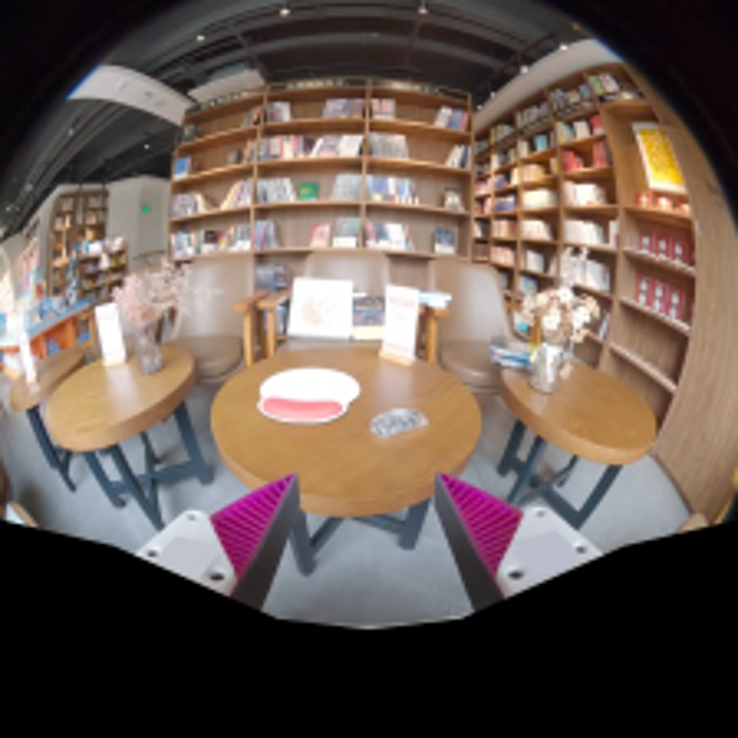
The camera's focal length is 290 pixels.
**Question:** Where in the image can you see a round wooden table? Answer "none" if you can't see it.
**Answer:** column 347, row 456

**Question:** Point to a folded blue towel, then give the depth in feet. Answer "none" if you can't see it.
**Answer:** none

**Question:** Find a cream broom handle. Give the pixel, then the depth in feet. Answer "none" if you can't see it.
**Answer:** none

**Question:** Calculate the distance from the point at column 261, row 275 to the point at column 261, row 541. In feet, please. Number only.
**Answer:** 8.0

